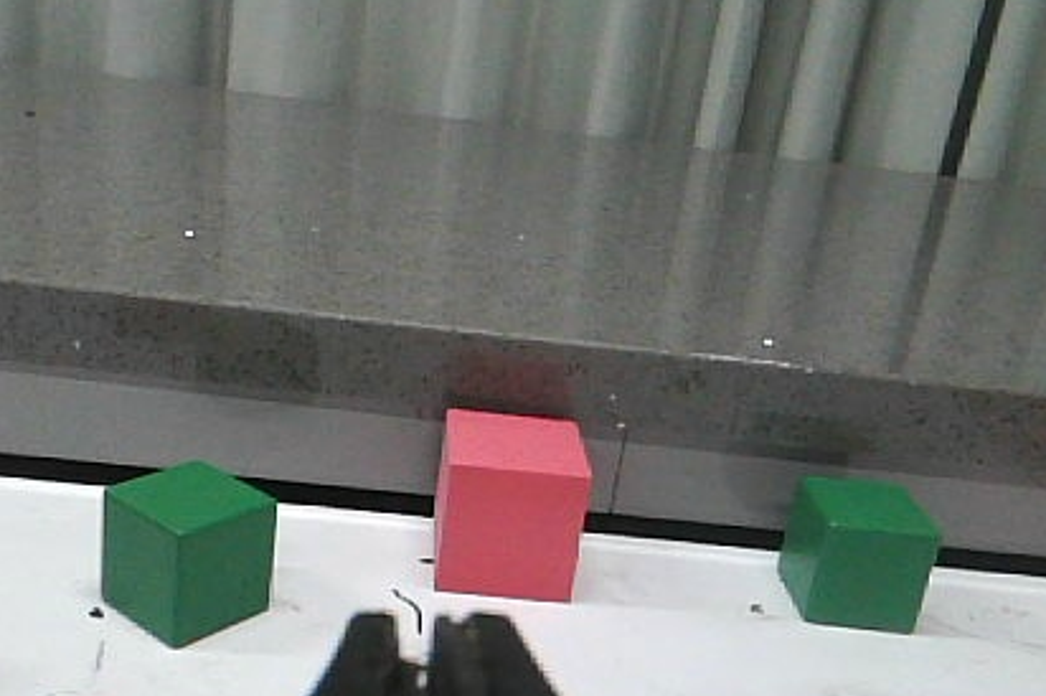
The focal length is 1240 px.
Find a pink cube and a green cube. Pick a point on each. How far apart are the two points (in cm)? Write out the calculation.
Pink cube: pixel (511, 506), depth ≈ 51.3 cm
Green cube: pixel (859, 555), depth ≈ 52.8 cm
Gap in the image plane ≈ 14.9 cm
Depth gap = 52.8 - 51.3 = 1.5 cm
Straight-line distance = √(gap in the image plane² + depth gap²) = √(14.9² + 1.5²) = 15.0 cm
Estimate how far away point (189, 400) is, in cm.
57.5
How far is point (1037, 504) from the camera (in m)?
0.595
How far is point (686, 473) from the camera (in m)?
0.588
